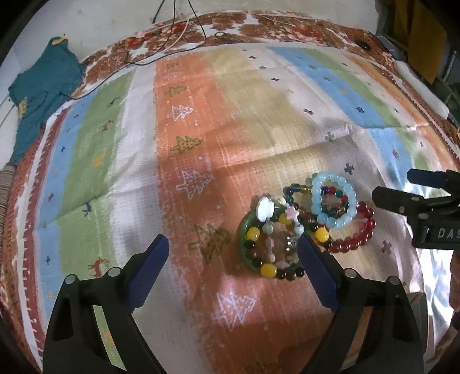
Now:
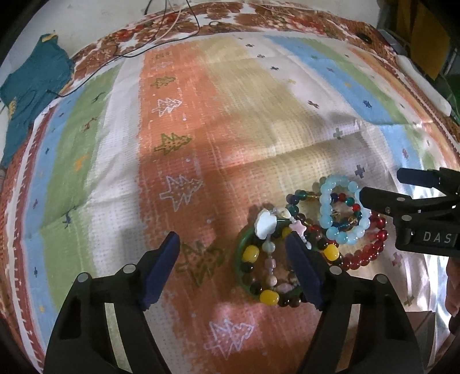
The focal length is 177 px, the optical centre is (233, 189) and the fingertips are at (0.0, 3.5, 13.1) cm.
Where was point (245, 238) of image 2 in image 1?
[248, 221]
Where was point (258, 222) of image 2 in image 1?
[259, 207]
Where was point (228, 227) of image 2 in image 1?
[234, 213]
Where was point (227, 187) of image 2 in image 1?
[233, 180]
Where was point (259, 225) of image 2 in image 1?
[259, 209]
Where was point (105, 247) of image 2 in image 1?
[125, 231]
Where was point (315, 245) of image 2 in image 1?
[307, 228]
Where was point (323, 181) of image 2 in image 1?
[315, 176]
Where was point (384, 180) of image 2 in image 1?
[373, 176]
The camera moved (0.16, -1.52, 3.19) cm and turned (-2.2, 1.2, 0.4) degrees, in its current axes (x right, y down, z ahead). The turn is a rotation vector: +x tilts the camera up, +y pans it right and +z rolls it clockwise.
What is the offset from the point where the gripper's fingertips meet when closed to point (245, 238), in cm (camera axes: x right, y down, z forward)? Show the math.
In image 1: (248, 221)
Lens distortion: small
Without the rotation = (248, 221) rotated by (2.2, -1.2, -0.4) degrees = (244, 214)
Shift in y = 214 - 238 = -24 px
Pixels from centre = 214 - 189 = 25 px
Depth = (focal length · move down - pixels from centre · move ahead) / shift = (177 · (-1.52) - 25 · 3.19) / (-24) = (-269.04 - 79.75) / (-24) = -348.79 / (-24) = 14.5 cm
Right of the camera = (x - centre x) · depth / focal length = (245 - 233) · 14.5 / 177 = 1.0 cm
Down from the camera = (y - centre y) · depth / focal length = (238 - 189) · 14.5 / 177 = 4.0 cm
From the fingertips = (right, down, depth) - fingertips = (1.0, 4.0, 14.5) - (0.0, 3.5, 13.1) = (1.0, 0.5, 1.4) cm
Between the fingers? maybe
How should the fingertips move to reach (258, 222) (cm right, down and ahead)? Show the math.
In image 1: (259, 207)
Lens distortion: small
Without the rotation = (259, 207) rotated by (2.2, -1.2, -0.4) degrees = (255, 200)
Shift in y = 200 - 222 = -22 px
Pixels from centre = 200 - 189 = 11 px
Depth = (focal length · move down - pixels from centre · move ahead) / shift = (177 · (-1.52) - 11 · 3.19) / (-22) = (-269.04 - 35.09) / (-22) = -304.13 / (-22) = 13.8 cm
Right of the camera = (x - centre x) · depth / focal length = (258 - 233) · 13.8 / 177 = 1.9 cm
Down from the camera = (y - centre y) · depth / focal length = (222 - 189) · 13.8 / 177 = 2.6 cm
From the fingertips = (right, down, depth) - fingertips = (1.9, 2.6, 13.8) - (0.0, 3.5, 13.1) = (1.9, -0.9, 0.7) cm
Between the fingers? maybe
